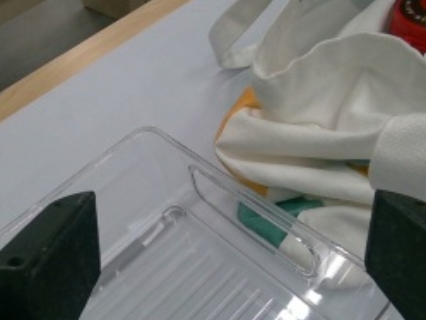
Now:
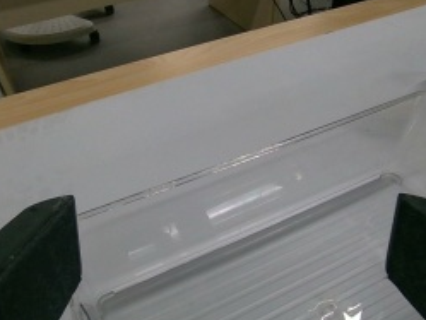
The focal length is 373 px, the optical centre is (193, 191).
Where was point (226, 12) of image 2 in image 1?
[103, 10]
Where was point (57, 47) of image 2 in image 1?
out of view
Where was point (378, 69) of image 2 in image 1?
[175, 70]
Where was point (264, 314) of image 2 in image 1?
out of view
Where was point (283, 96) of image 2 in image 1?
[72, 137]
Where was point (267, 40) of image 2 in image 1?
[74, 63]
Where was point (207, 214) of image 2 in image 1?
out of view
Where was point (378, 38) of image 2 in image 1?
[178, 31]
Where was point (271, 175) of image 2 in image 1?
hidden
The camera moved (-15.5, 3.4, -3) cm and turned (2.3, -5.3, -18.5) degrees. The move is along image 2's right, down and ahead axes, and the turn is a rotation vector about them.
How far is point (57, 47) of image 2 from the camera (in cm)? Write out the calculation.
In image 1: out of view, so can't triangulate
Estimated depth ~ 179.9 cm
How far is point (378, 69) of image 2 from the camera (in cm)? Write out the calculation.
In image 1: (175, 70)
Lens distortion: small
Corrected for the turn = (175, 70) rotated by (-2.3, 5.3, 18.5) degrees = (246, 92)
Parallax in x = 246 - 378 = -132 px
Pixels from centre = 246 - 193 = 53 px
Depth = (focal length * move right - pixels from centre * move ahead) / parallax = (373 * (-15.5) - 53 * (-3)) / (-132) = (-5781.5 - (-159)) / (-132) = -5622.5 / (-132) = 42.6 cm
